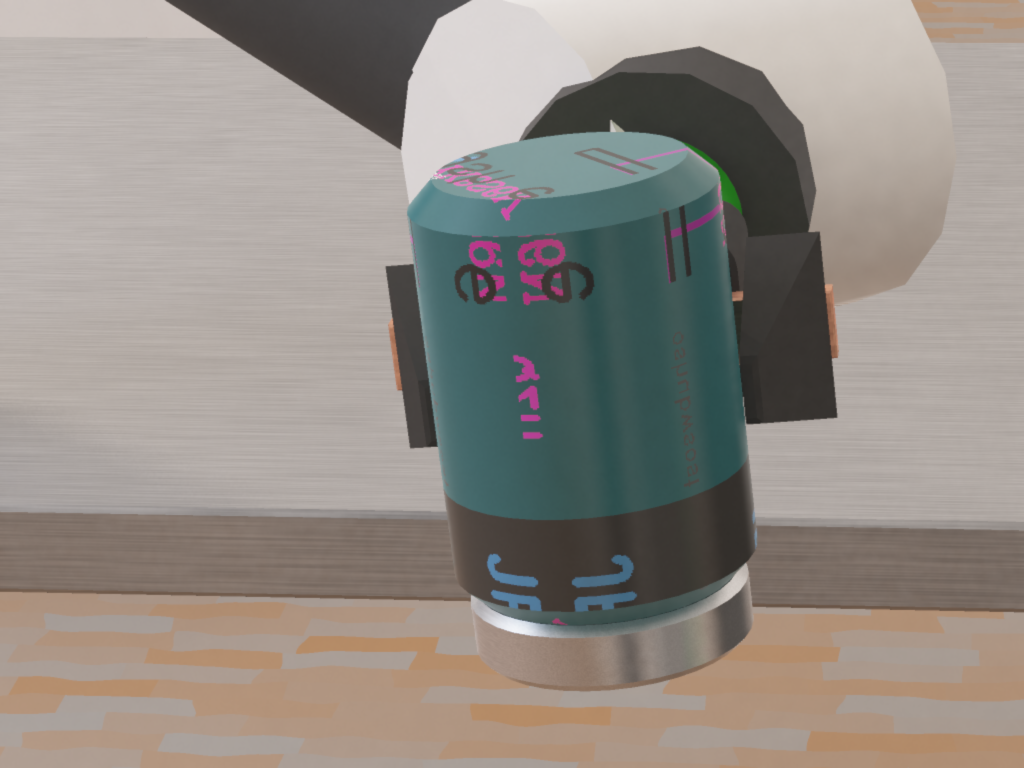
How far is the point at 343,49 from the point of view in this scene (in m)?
0.951

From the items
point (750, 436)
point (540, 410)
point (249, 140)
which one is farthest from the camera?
point (249, 140)

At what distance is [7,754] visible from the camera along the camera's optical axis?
2518 mm

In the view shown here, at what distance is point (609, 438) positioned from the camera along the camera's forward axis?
27.63 inches

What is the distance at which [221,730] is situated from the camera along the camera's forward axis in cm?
255.3

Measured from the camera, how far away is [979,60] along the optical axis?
1615mm

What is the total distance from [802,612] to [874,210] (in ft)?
6.068

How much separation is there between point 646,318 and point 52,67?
3.187 ft

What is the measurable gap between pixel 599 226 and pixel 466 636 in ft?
6.692

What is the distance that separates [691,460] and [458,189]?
2.91 inches

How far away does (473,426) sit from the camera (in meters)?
0.711

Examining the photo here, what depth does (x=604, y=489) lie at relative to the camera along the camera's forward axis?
705 millimetres

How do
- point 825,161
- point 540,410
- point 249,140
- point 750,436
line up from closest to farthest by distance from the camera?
point 540,410 < point 825,161 < point 750,436 < point 249,140

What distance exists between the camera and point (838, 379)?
3.869ft

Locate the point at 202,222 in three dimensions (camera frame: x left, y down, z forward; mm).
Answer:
(124, -65, 1374)

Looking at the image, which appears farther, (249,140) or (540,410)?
(249,140)

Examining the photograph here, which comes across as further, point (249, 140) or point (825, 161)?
point (249, 140)

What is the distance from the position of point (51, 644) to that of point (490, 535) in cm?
203.3

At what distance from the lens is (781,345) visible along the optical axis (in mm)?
743

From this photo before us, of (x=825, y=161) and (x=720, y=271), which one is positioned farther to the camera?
(x=825, y=161)

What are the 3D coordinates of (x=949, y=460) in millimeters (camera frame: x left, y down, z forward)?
(-141, 25, 1102)

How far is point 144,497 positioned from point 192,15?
0.167 m

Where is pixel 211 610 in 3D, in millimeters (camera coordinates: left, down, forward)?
(243, 183, 2772)
